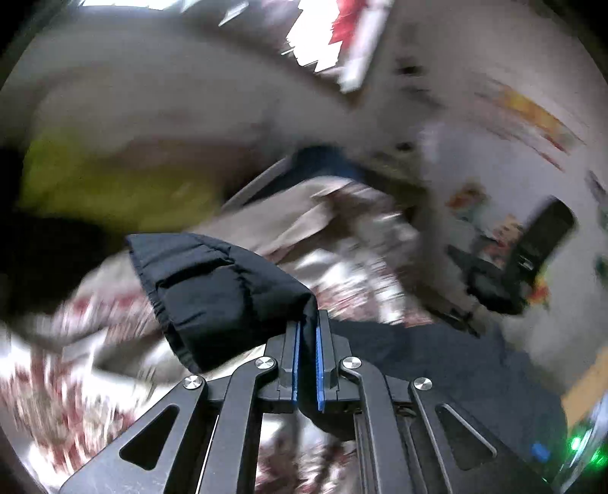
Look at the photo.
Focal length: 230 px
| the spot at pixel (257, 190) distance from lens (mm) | 654 |
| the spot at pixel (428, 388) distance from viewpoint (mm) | 61 |
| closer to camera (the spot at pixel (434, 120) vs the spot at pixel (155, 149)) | spot at pixel (155, 149) |
